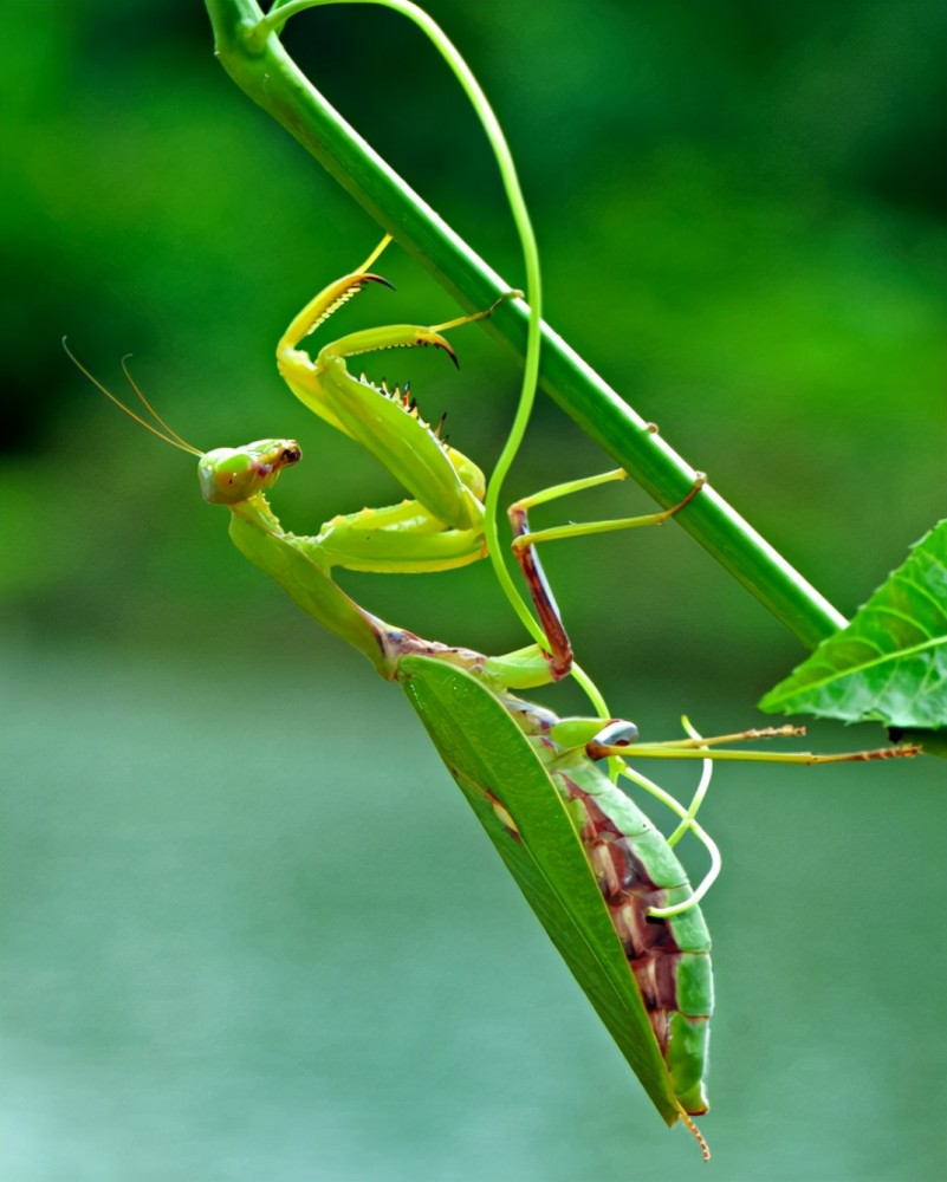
> what length is the praying mantis near (481, 697)
7.8 centimeters
> What depth would a depth sensor at the camera report for the praying mantis near (481, 697)?
17.7 centimeters
